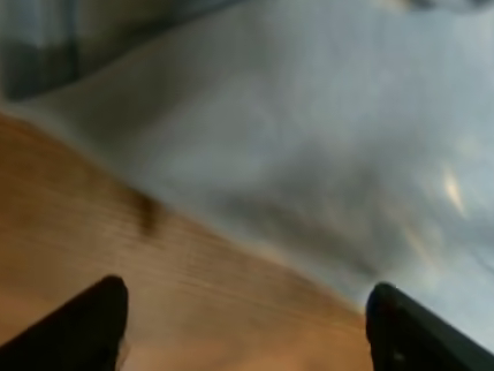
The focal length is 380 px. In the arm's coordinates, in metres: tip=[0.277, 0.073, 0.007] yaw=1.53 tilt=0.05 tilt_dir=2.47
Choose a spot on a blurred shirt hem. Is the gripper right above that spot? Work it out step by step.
Blurred shirt hem: pixel (342, 139)
Spot straight below the gripper: (245, 255)
Error right in the picture ≈ 0.025 m
Error up in the picture ≈ 0.036 m
Picture right, in the arm's axes = (cos(yaw), sin(yaw)) = (cos(1.53), sin(1.53)) = (0.041, 0.999)
Picture up, in the arm's axes = (-sin(yaw), cos(yaw)) = (-0.999, 0.041)
Move = error right × picture right + error up × picture up = 0.025 × (0.041, 0.999) + 0.036 × (-0.999, 0.041) = (-0.035, 0.026) m
Target = tip + move = (0.277, 0.073) + (-0.035, 0.026) = (0.242, 0.099) m
Length of the move = √((-0.035)² + 0.026²) = 0.044 m
Lined up (within 0.02 m)? 0.044 ≥ 0.02, so no
